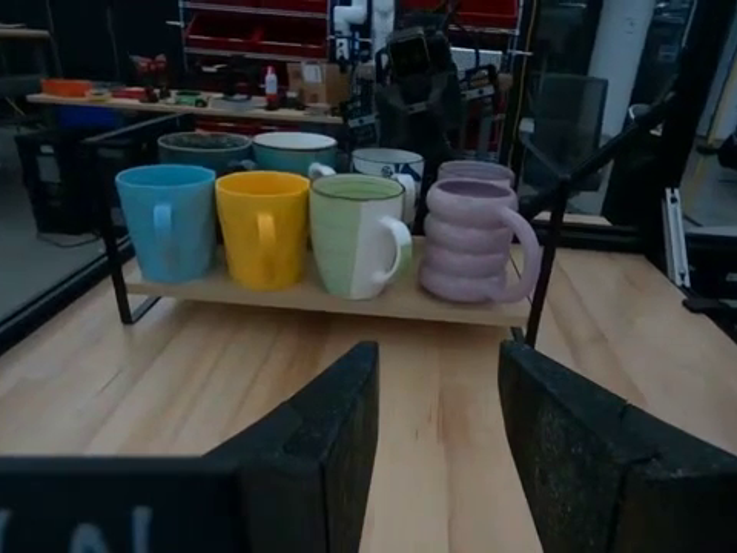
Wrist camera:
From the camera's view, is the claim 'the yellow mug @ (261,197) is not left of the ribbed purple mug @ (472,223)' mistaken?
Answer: yes
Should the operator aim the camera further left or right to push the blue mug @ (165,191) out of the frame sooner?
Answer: right
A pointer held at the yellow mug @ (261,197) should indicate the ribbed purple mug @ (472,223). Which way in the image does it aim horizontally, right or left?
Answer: right
